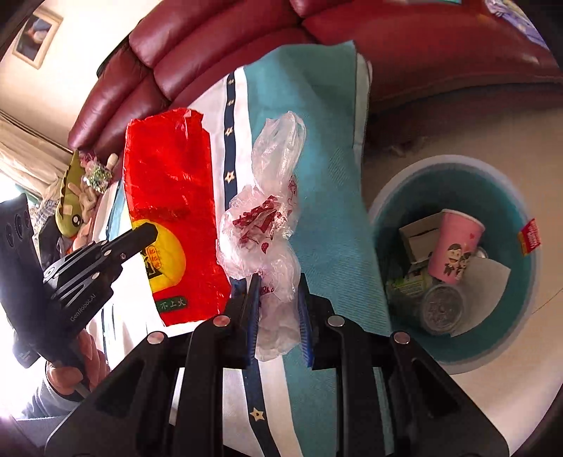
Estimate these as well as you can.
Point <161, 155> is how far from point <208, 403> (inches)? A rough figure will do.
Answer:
About 6 inches.
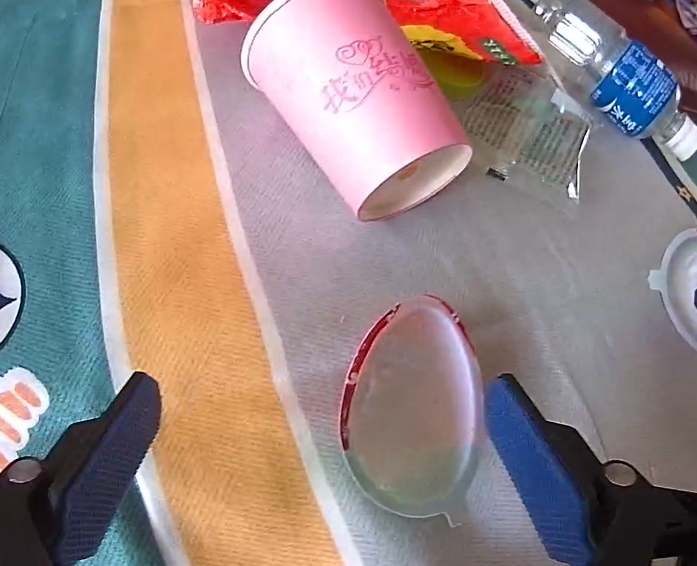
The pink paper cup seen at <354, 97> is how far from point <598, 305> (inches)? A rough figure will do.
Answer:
About 6 inches.
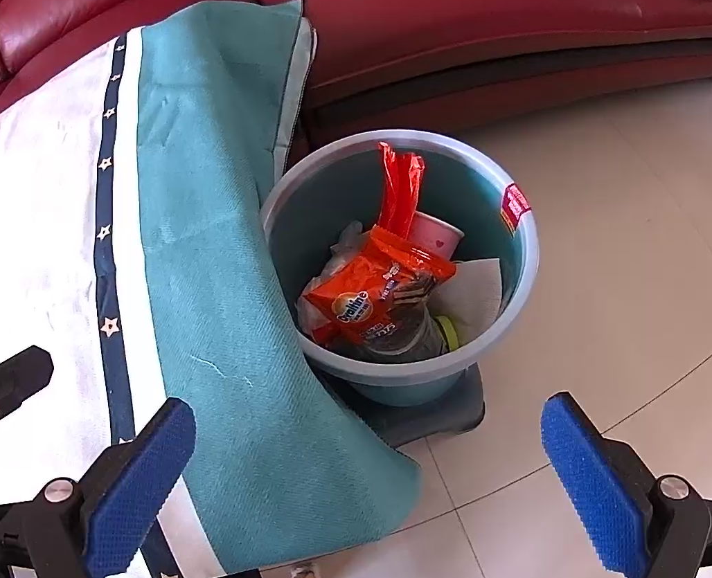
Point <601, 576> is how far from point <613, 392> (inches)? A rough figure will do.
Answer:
About 13 inches.
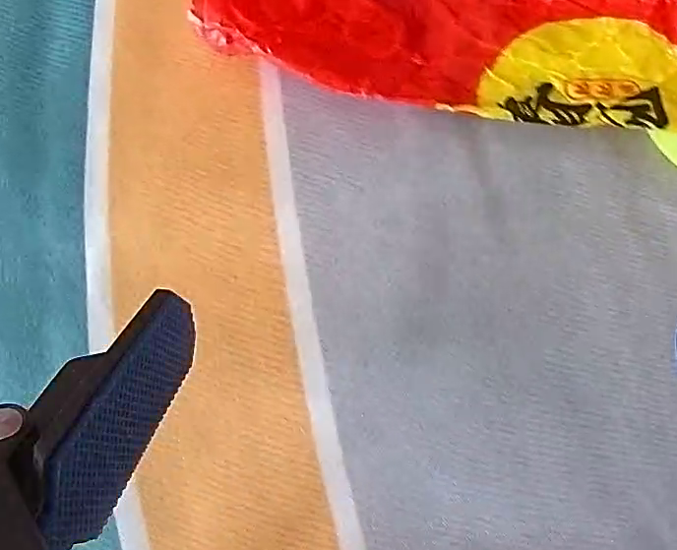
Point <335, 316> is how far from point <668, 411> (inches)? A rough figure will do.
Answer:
About 4 inches.
